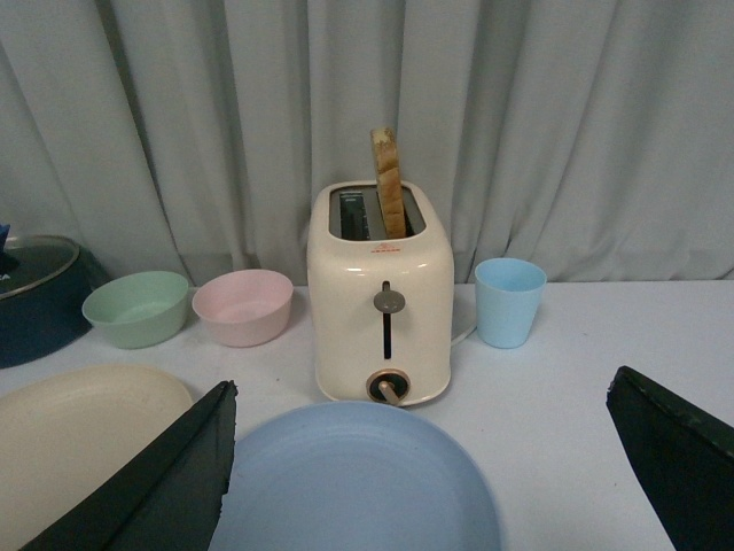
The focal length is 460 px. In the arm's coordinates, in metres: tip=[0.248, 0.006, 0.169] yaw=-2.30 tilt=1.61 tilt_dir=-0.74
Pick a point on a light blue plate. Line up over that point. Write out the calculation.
Light blue plate: pixel (357, 481)
Going straight down, the gripper lands: below the picture
Gap right in the picture ≈ -0.022 m
Gap up in the picture ≈ 0.169 m
Picture right, in the arm's axes = (cos(yaw), sin(yaw)) = (cos(-2.30), sin(-2.30)) = (-0.666, -0.746)
Picture up, in the arm's axes = (-sin(yaw), cos(yaw)) = (0.746, -0.666)
Move = gap right * picture right + gap up * picture up = -0.022 * (-0.666, -0.746) + 0.169 * (0.746, -0.666) = (0.141, -0.096) m
New position = tip + move = (0.248, 0.006) + (0.141, -0.096) = (0.389, -0.090) m
Length of the move = sqrt(0.141^2 + (-0.096)^2) = 0.171 m
Lined up to begin with (within 0.02 m)? 0.171 >= 0.02, so no
